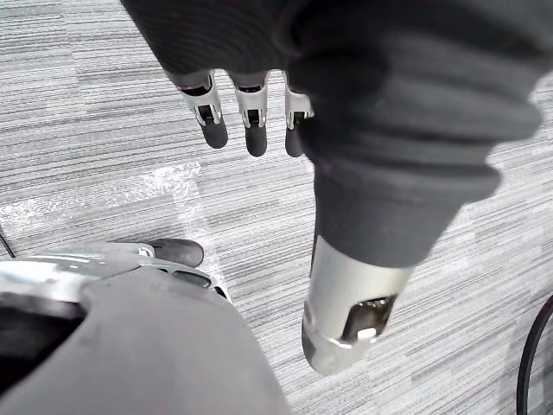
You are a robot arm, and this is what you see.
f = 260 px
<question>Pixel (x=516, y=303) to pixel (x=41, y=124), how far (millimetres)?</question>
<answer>Straight line: 1260 millimetres.</answer>
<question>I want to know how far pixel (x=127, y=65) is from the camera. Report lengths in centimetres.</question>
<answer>I'd estimate 51.3 centimetres.</answer>
